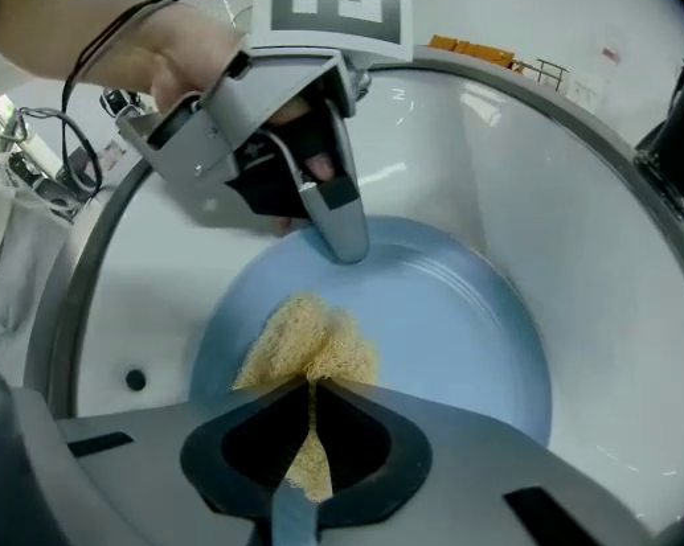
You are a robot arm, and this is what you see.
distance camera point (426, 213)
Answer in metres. 0.192 metres
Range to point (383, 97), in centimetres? 18.0 centimetres
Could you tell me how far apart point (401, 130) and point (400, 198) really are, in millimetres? 81 millimetres
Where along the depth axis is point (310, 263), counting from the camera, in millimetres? 146 millimetres
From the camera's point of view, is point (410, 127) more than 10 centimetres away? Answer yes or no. yes
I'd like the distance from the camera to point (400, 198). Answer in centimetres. 19.3 centimetres
